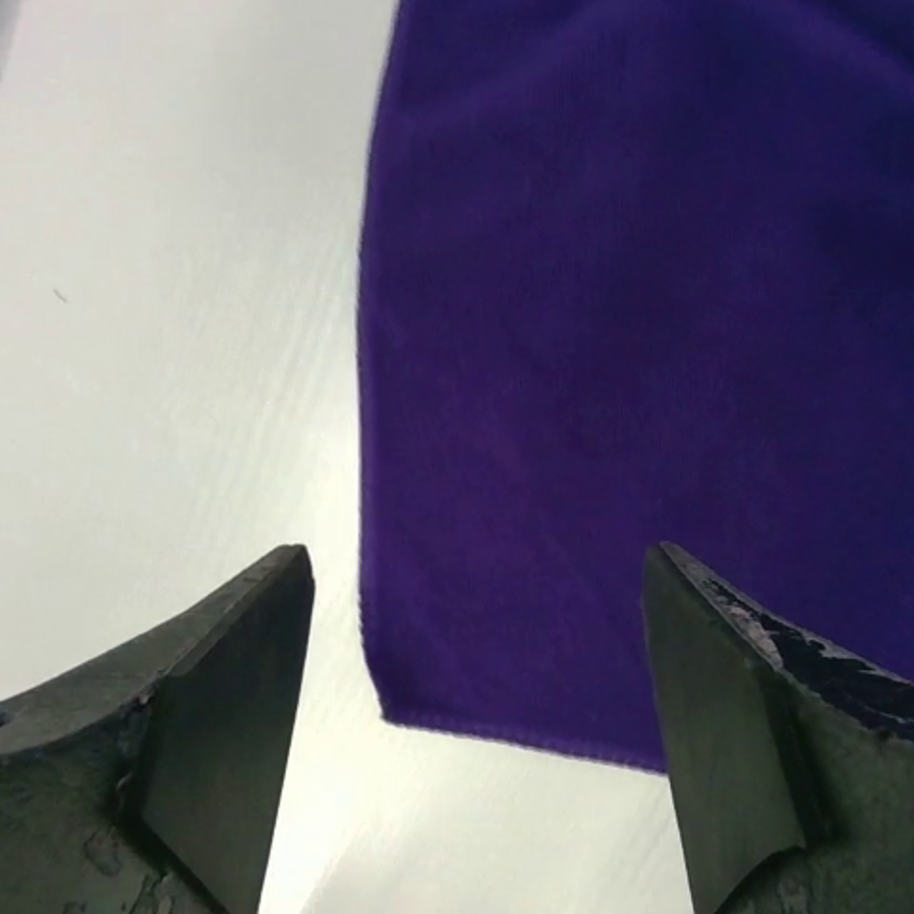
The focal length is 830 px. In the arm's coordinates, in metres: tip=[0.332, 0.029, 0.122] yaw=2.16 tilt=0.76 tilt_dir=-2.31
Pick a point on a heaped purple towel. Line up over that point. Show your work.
Heaped purple towel: pixel (823, 315)
Where the gripper would land: (553, 467)
Error right in the picture ≈ 0.075 m
Error up in the picture ≈ 0.046 m
Picture right, in the arm's axes = (cos(yaw), sin(yaw)) = (cos(2.16), sin(2.16)) = (-0.556, 0.831)
Picture up, in the arm's axes = (-sin(yaw), cos(yaw)) = (-0.831, -0.556)
Move = error right · picture right + error up · picture up = 0.075 · (-0.556, 0.831) + 0.046 · (-0.831, -0.556) = (-0.080, 0.037) m
Target = tip + move = (0.332, 0.029) + (-0.080, 0.037) = (0.252, 0.066) m
Length of the move = √((-0.080)² + 0.037²) = 0.088 m
Lined up to begin with (within 0.02 m)? 0.088 ≥ 0.02, so no
